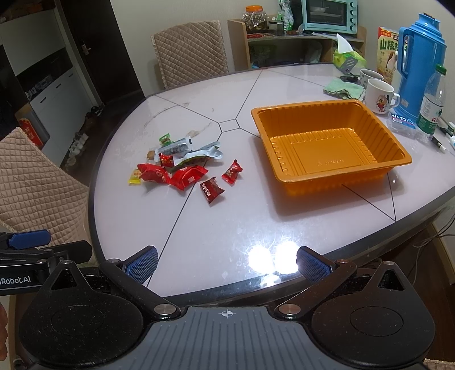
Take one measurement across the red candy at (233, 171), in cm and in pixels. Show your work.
True size ≈ 4.0 cm
Edge pixels: (226, 181), (239, 165)
Apparent size = sqrt((239 - 226)^2 + (181 - 165)^2) = 21 px
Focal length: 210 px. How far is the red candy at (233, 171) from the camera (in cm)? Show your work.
Depth = focal length * true size / apparent size = 210 * 4.0 / 21 = 40.0 cm
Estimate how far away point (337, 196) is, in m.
0.339
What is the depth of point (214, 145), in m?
0.430
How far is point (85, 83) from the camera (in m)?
2.301
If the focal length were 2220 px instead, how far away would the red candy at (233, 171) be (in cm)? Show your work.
Depth = focal length * true size / apparent size = 2220 * 4.0 / 21 = 422.9 cm
